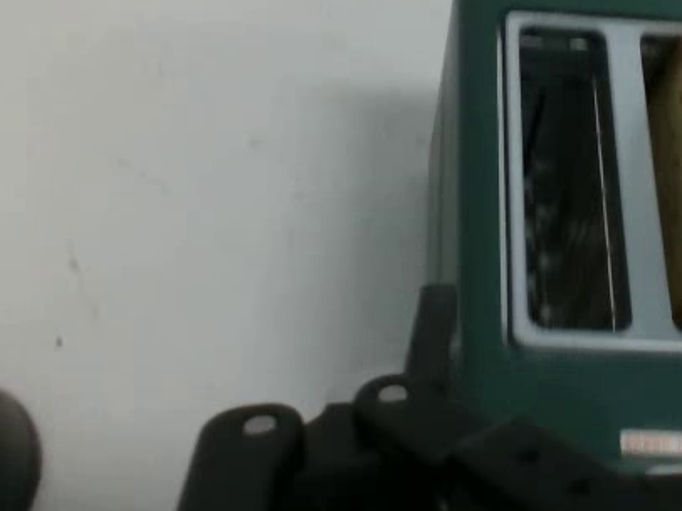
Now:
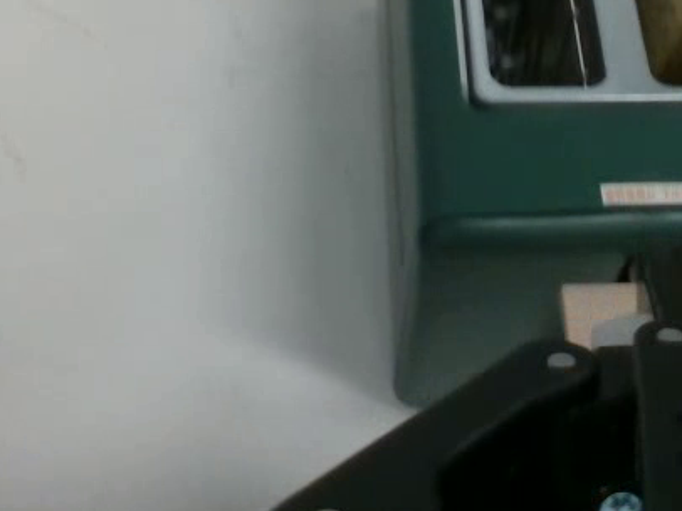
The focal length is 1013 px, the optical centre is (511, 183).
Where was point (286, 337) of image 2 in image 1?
hidden
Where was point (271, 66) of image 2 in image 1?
[327, 228]
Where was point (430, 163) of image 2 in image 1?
[470, 401]
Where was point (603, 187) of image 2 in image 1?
[623, 434]
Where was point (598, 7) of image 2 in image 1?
[630, 254]
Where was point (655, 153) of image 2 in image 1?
[673, 403]
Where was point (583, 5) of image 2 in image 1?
[616, 246]
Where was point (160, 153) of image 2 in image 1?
[220, 309]
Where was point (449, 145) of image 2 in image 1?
[487, 384]
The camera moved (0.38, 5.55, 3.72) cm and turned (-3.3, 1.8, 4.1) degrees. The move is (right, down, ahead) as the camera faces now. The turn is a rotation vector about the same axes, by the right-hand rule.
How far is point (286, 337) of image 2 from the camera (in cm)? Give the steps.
In image 1: hidden, so can't triangulate
Depth ≈ 41.6 cm
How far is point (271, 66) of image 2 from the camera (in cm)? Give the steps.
In image 1: (327, 228)
Lens distortion: small
Without the rotation = (327, 228) rotated by (3.3, -1.8, -4.1) degrees = (296, 184)
Disparity in y = 184 − 66 = 118 px
Pixels from centre = 184 − 183 = 1 px
Depth = (focal length × move down − pixels from centre × move ahead) / disparity = (1013 × 5.55 − 1 × 3.72) / 118 = (5622.15 − 3.72) / 118 = 5618.43 / 118 = 47.6 cm
